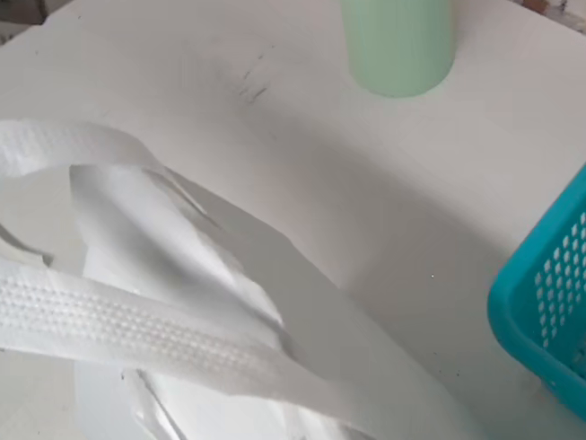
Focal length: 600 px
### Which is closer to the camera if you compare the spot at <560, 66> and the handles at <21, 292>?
The handles at <21, 292> is closest.

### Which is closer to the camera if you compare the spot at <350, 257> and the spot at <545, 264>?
The spot at <545, 264> is closest.

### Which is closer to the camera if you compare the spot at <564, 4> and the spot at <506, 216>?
The spot at <506, 216> is closest.

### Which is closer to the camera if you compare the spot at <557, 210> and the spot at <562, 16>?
The spot at <557, 210> is closest.

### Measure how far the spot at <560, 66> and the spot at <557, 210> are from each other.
About 26.8 cm, straight-line.

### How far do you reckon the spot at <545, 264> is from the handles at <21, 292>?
approx 28.2 cm

